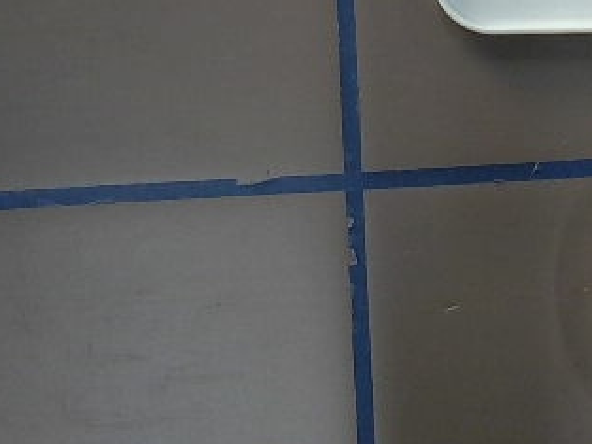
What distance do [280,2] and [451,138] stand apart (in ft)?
0.39

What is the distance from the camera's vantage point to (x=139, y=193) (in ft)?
1.62

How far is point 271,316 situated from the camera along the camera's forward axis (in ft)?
1.62

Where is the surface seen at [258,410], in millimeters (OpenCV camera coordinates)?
(-21, 107, 495)

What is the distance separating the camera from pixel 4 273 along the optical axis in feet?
1.64

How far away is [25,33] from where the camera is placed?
49.4 cm

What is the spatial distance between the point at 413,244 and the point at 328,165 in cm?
6.5

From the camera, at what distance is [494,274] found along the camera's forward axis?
48.4 centimetres

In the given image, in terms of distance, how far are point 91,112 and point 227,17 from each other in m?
0.09

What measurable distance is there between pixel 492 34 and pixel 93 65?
0.22 meters

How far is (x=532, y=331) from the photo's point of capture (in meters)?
0.48

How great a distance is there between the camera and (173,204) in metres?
0.49

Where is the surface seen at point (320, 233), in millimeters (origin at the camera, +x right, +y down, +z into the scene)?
(14, 6, 489)

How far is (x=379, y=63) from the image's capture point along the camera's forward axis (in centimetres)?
48.3

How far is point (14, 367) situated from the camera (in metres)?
0.50

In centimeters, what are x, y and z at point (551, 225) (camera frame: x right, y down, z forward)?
(14.2, 0.2, 48.1)

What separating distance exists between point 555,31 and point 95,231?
0.903 feet

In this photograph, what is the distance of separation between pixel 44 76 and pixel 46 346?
151mm
